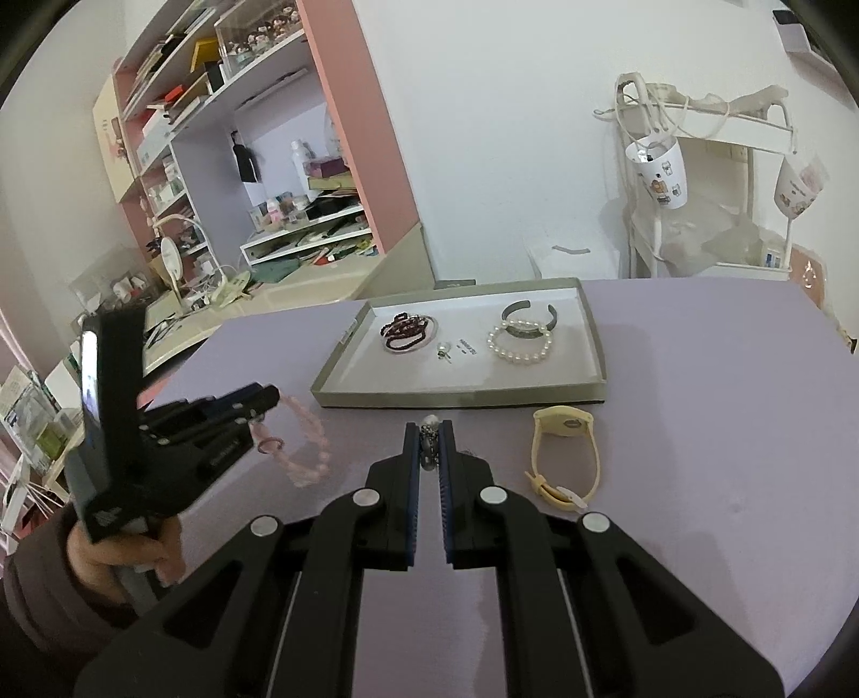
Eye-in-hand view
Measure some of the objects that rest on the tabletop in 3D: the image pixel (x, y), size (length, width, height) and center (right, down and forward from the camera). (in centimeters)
yellow wristband: [564, 421]; [6.8, 5.4, 3.8]; [9.6, 8.0, 21.2] cm

